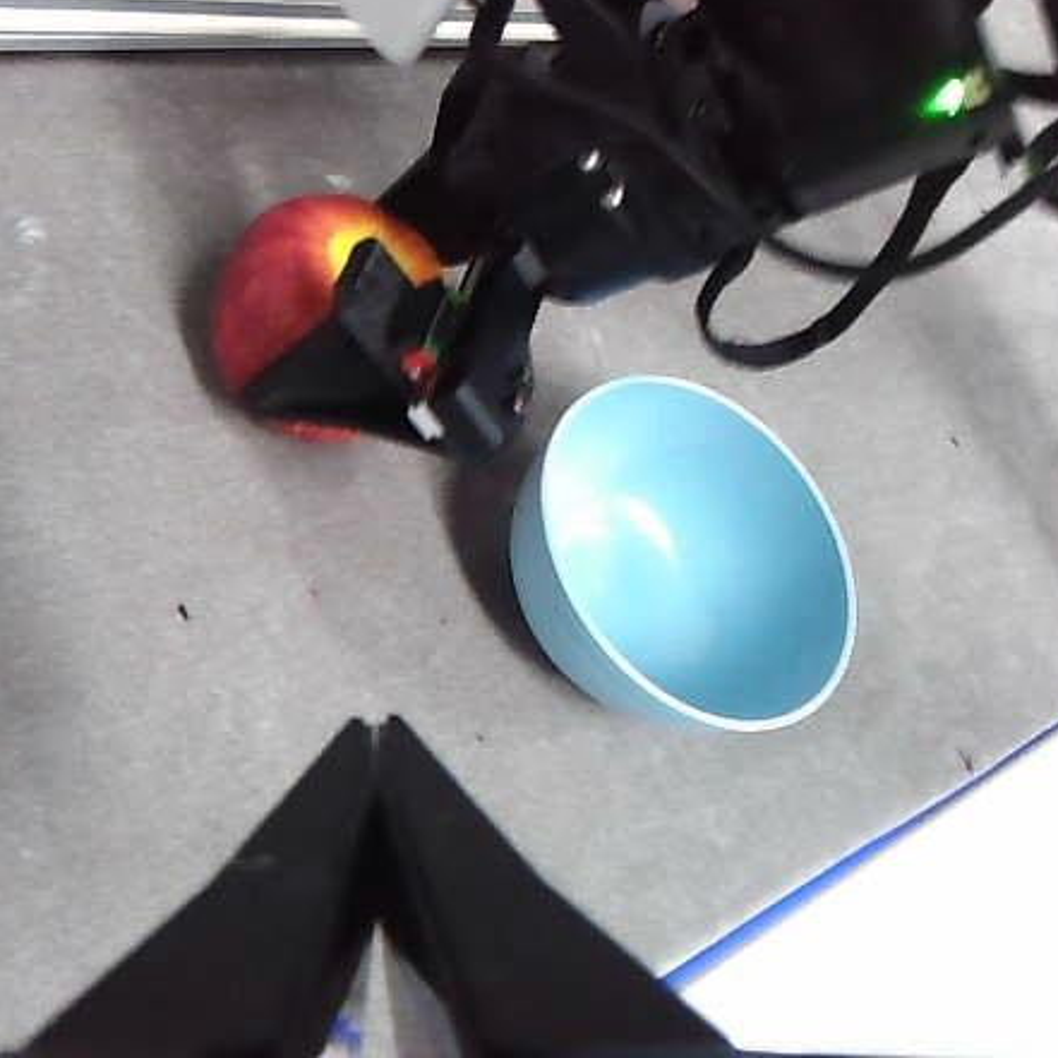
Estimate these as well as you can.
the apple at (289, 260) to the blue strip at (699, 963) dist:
258 mm
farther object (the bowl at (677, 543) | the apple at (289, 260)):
the bowl
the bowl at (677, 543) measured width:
117 mm
